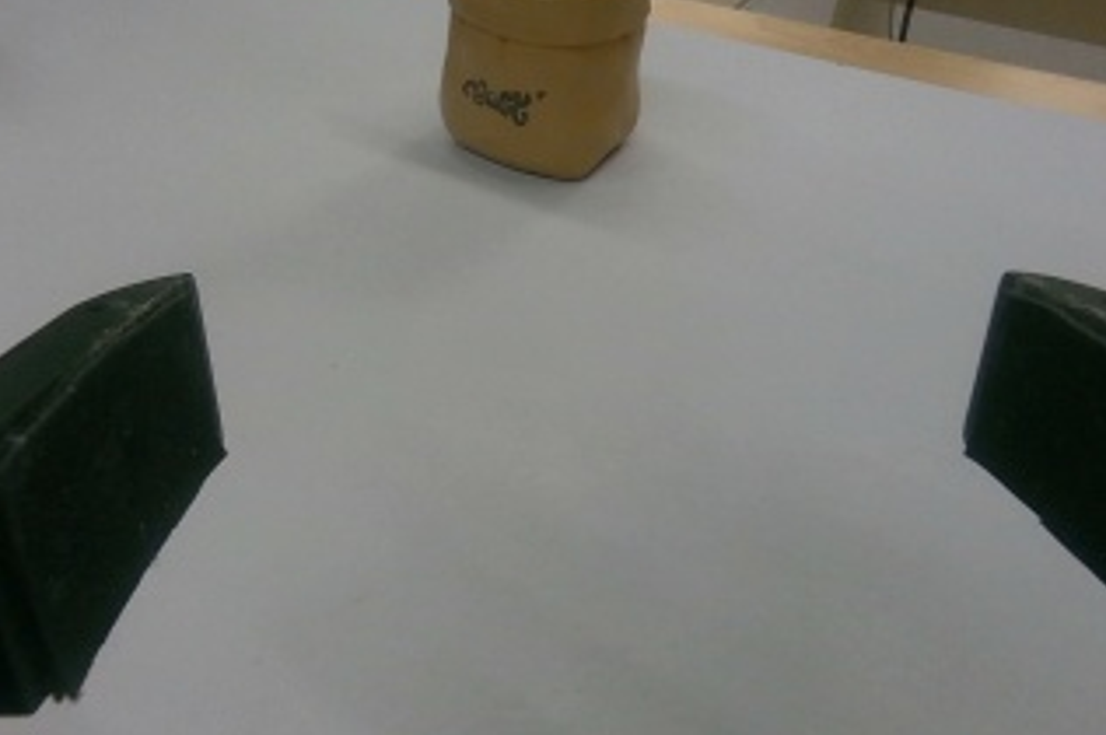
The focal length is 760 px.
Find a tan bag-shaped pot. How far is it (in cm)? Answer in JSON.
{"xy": [544, 57], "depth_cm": 28.5}
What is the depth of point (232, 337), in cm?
24.9
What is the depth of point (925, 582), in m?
0.179
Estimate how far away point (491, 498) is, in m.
0.202
